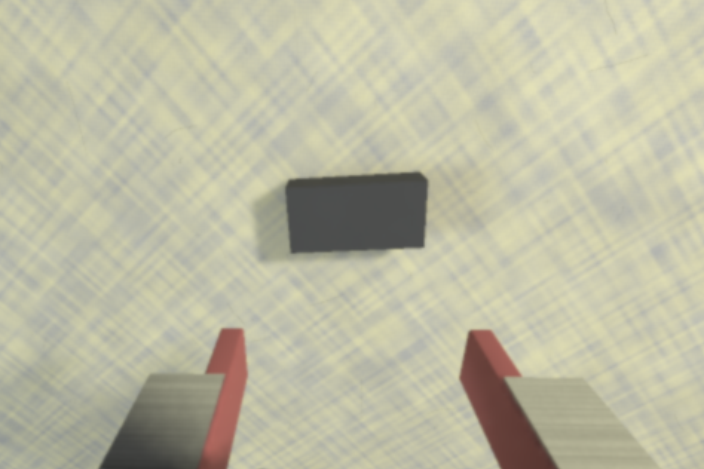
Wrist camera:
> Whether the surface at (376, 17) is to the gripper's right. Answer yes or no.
Yes
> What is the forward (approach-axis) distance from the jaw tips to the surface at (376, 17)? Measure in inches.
Estimated 4.9 in.
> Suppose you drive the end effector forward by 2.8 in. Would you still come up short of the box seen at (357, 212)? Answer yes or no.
Yes
